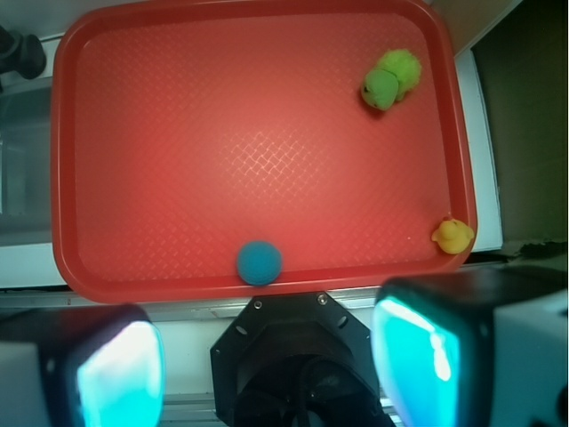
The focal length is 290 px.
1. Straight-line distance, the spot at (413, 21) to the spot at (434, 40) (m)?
Just about 0.031 meters.
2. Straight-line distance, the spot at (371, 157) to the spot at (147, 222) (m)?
Just about 0.232 meters.
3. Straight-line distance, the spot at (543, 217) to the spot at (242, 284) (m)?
Just about 0.285 meters.
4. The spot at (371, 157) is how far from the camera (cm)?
About 29.3 centimeters from the camera.
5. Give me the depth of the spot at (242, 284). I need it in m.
Around 0.273 meters.
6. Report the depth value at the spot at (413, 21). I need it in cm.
Depth: 30.1 centimeters.
